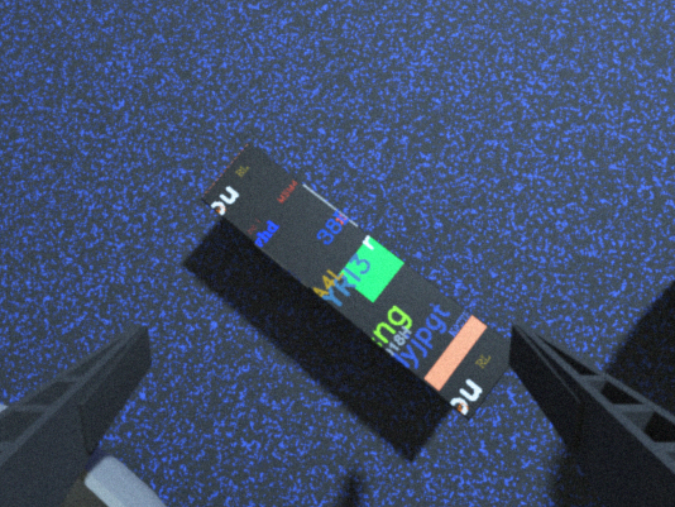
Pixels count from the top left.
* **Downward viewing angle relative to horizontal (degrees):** 82°
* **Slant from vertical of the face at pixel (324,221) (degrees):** 90°
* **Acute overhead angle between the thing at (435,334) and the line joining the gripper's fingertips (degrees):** 39°
